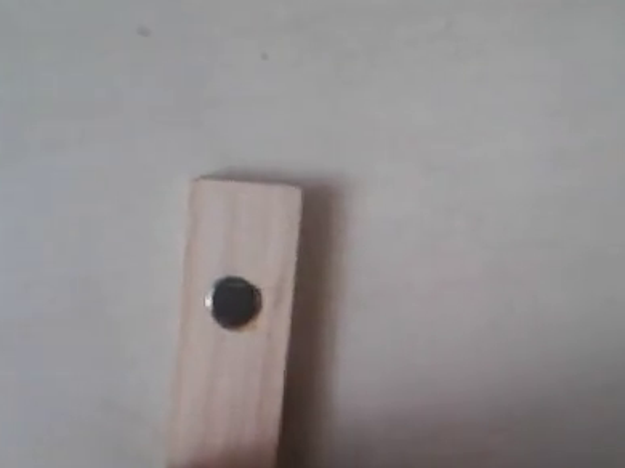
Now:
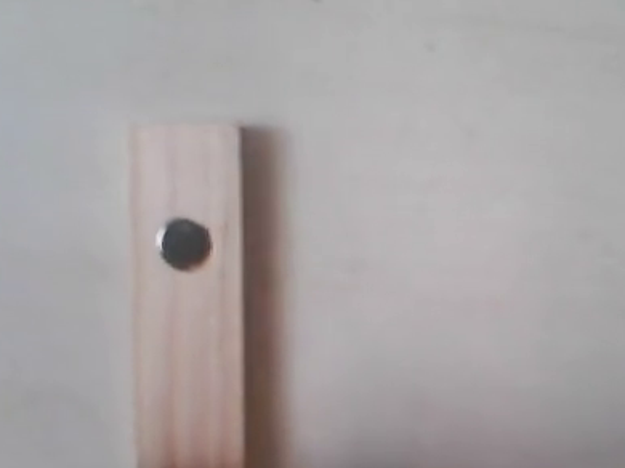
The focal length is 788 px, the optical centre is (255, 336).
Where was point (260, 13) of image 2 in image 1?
[80, 70]
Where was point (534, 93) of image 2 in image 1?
[356, 90]
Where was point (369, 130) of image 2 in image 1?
[208, 158]
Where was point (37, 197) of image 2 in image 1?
out of view
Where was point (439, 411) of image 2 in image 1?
[340, 414]
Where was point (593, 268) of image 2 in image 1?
[455, 246]
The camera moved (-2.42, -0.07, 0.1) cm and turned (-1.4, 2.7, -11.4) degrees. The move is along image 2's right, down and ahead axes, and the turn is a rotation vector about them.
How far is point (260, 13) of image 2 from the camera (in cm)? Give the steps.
In image 1: (80, 70)
Lens distortion: small
Corrected for the turn = (80, 70) rotated by (1.4, -2.7, 11.4) degrees = (98, 12)
Parallax in x = 98 - 260 = -162 px
Pixels from centre = 98 - 255 = -157 px
Depth = (focal length * move right - pixels from centre * move ahead) / parallax = (788 * (-2.42) - (-157) * 0.1) / (-162) = (-1906.96 - (-15.7)) / (-162) = -1891.26 / (-162) = 11.7 cm
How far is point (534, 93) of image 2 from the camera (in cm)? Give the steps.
In image 1: (356, 90)
Lens distortion: small
Corrected for the turn = (356, 90) rotated by (1.4, -2.7, 11.4) degrees = (368, 92)
Parallax in x = 368 - 534 = -166 px
Pixels from centre = 368 - 255 = 113 px
Depth = (focal length * move right - pixels from centre * move ahead) / parallax = (788 * (-2.42) - 113 * 0.1) / (-166) = (-1906.96 - 11.3) / (-166) = -1918.26 / (-166) = 11.6 cm
